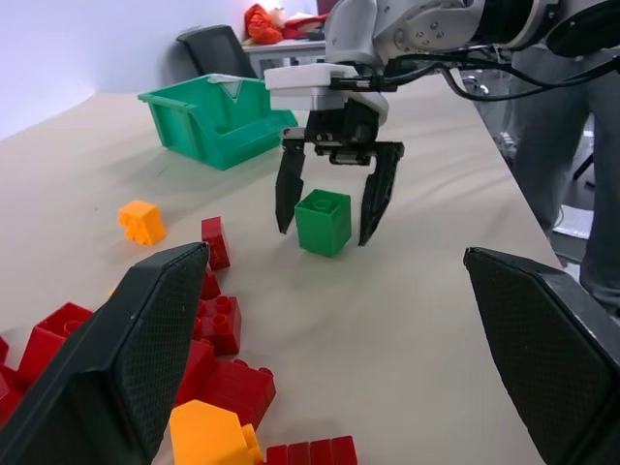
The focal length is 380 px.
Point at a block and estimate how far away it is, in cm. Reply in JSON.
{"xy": [323, 222], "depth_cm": 28.5}
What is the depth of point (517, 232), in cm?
30.6
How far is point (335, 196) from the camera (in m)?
0.297
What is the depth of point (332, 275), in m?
0.278
